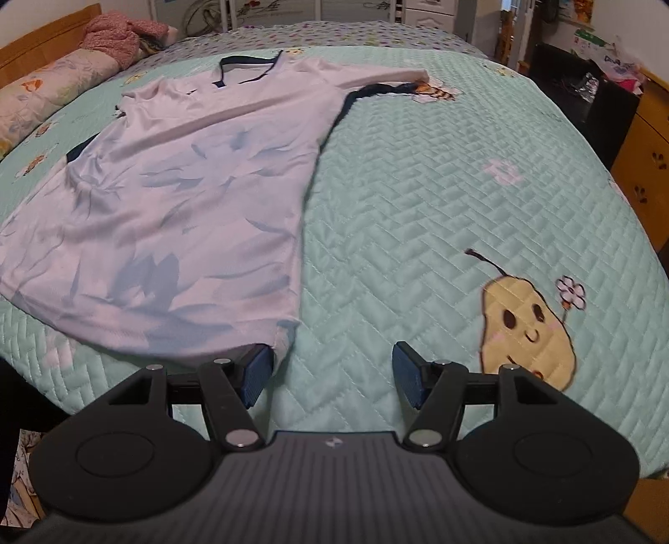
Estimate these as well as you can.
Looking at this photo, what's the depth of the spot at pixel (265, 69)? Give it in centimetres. 54.9 cm.
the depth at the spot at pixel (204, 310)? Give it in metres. 0.185 m.
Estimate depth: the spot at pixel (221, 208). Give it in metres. 0.245 m.
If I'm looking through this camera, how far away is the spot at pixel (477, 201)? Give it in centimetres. 26.0 cm.
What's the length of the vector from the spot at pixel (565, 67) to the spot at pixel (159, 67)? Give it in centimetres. 184.3 cm.
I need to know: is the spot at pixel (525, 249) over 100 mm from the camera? Yes.
